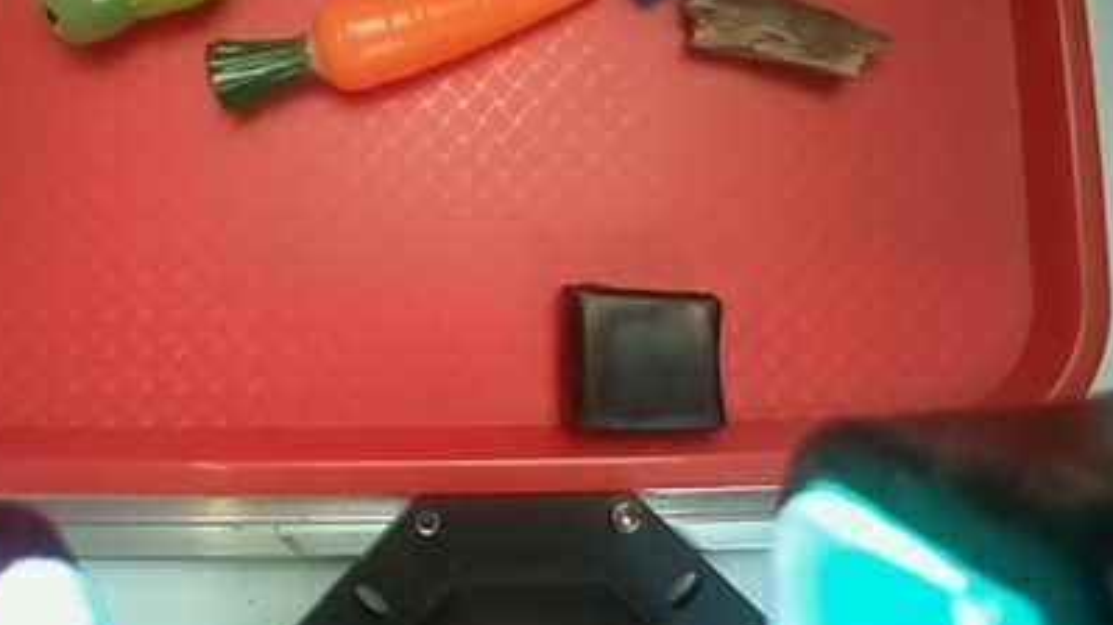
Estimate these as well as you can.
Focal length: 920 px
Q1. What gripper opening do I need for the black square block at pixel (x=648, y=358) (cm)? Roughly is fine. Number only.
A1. 4

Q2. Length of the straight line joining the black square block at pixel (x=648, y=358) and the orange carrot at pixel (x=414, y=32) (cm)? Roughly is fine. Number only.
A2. 12

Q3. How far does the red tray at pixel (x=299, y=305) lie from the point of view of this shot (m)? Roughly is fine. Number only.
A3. 0.29

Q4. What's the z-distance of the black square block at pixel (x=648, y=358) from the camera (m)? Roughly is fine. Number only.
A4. 0.27

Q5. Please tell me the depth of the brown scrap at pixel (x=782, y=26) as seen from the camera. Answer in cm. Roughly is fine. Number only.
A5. 28

